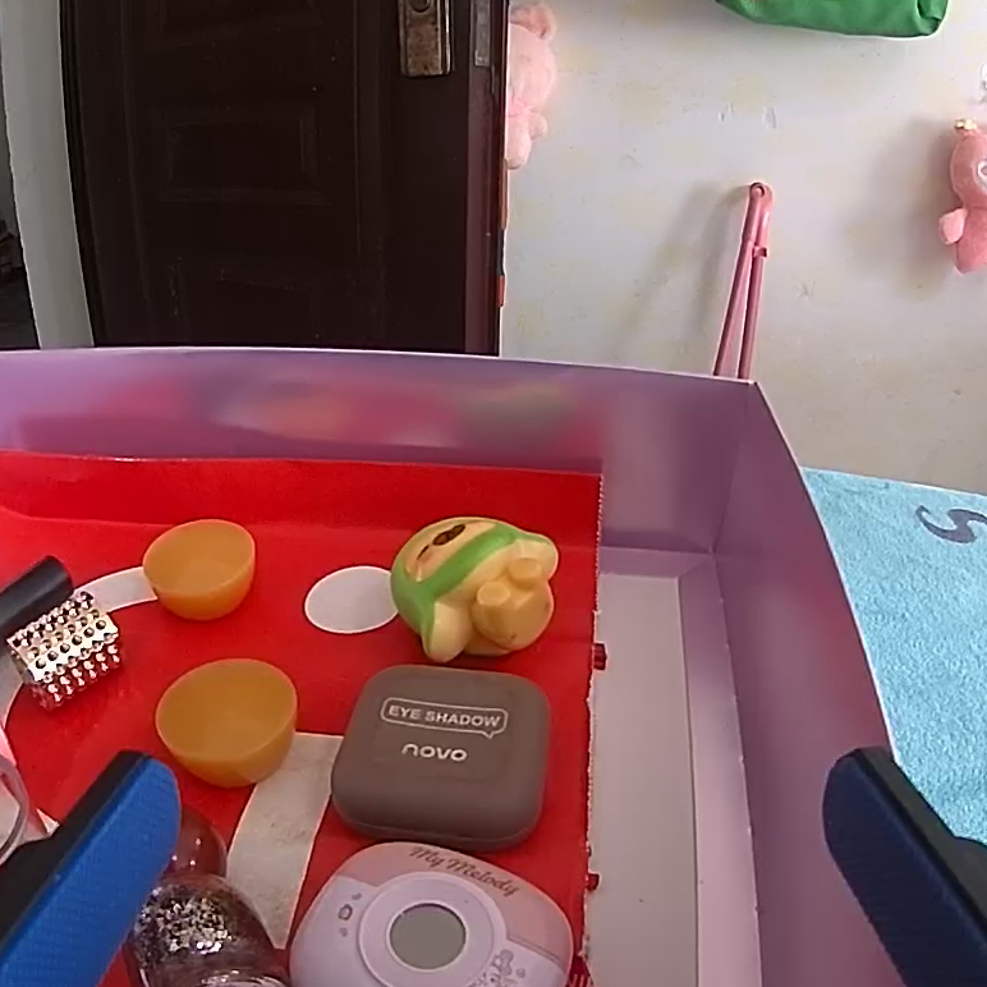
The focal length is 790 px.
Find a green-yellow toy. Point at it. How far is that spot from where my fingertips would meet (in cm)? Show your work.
Where the fingertips would meet: pixel (504, 747), depth ≈ 12.9 cm
Green-yellow toy: pixel (471, 582), depth ≈ 20.5 cm
Forward = object depth − fingertip depth = 20.5 − 12.9 = 7.6 cm
Right of the fingertips ≈ -0.8 cm
Down from the fingertips ≈ -2.3 cm
Total distance = √(forward² + right² + down²) = √(7.6² + (-0.8)² + (-2.3)²) = 8.0 cm
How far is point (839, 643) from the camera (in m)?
0.142
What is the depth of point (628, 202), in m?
1.084
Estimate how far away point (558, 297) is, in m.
1.189
